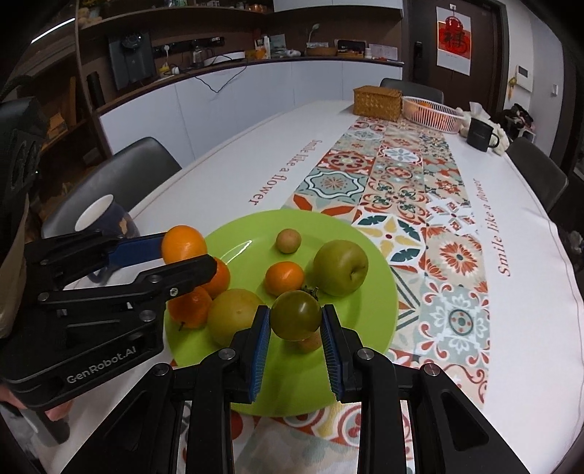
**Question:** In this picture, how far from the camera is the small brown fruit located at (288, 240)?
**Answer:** 23.5 centimeters

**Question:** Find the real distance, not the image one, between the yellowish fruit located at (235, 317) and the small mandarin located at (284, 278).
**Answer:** 6.0 centimeters

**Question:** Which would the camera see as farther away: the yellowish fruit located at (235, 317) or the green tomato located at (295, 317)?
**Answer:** The yellowish fruit

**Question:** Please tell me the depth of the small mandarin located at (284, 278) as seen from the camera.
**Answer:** 19.8 centimeters

